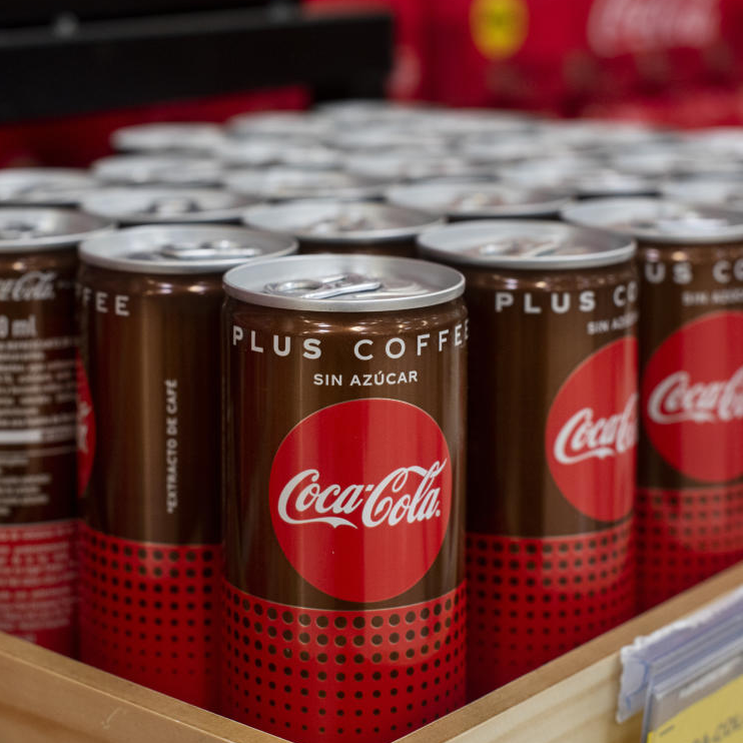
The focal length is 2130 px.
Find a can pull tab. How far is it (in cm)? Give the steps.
Location: (326, 285)
Edges: (265, 289), (382, 283)
Apparent size = √((382 - 265)² + (289 - 283)²) = 117 px
True size ≈ 2.7 cm
Distance from the camera = focal length × true size / apparent size = 2130 × 2.7 / 117 = 49.2 cm
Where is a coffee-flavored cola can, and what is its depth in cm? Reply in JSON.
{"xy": [342, 498], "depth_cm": 45.9}
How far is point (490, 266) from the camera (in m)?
0.497
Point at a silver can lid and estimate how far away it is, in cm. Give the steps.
Location: (345, 283)
Edges: (223, 283), (462, 283)
Apparent size = 462 - 223 = 239 px
True size ≈ 5.5 cm
Distance from the camera = focal length × true size / apparent size = 2130 × 5.5 / 239 = 49.0 cm
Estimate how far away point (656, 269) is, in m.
0.533
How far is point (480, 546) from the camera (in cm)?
51.0
